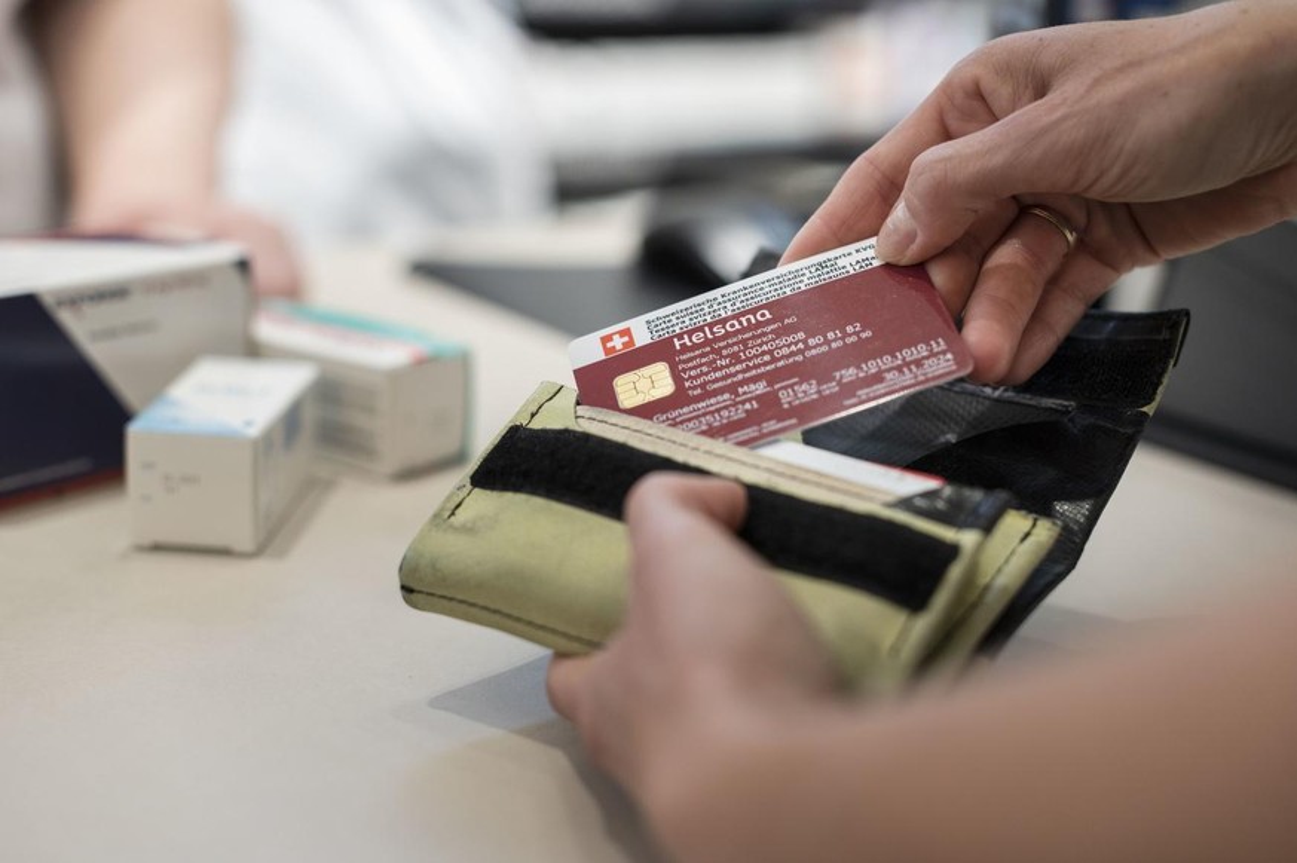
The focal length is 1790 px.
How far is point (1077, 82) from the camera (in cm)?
47.1
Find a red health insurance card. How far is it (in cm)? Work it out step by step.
Pixel: (777, 349)
Edges: (578, 382), (953, 323)
Span in the image = sqrt((953 - 578)^2 + (382 - 323)^2) = 380 px
Actual span ≈ 9.6 cm
Distance = focal length * actual span / span in the image = 1790 * 9.6 / 380 = 45.2 cm
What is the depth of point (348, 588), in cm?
49.8
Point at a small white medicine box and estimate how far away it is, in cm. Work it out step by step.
Pixel: (222, 453)
Edges: (143, 545), (300, 361)
Span in the image = sqrt((300 - 143)^2 + (545 - 361)^2) = 242 px
Actual span ≈ 6.9 cm
Distance = focal length * actual span / span in the image = 1790 * 6.9 / 242 = 51.0 cm
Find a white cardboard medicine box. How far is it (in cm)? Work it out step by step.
Pixel: (375, 385)
Edges: (260, 308), (465, 446)
Span in the image = sqrt((465 - 260)^2 + (446 - 308)^2) = 247 px
Actual span ≈ 7.8 cm
Distance = focal length * actual span / span in the image = 1790 * 7.8 / 247 = 56.5 cm
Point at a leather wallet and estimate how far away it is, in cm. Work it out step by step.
Pixel: (817, 525)
Edges: (401, 566), (1126, 459)
Span in the image = sqrt((1126 - 401)^2 + (566 - 459)^2) = 733 px
Actual span ≈ 16.8 cm
Distance = focal length * actual span / span in the image = 1790 * 16.8 / 733 = 41.0 cm
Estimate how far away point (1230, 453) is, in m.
0.603
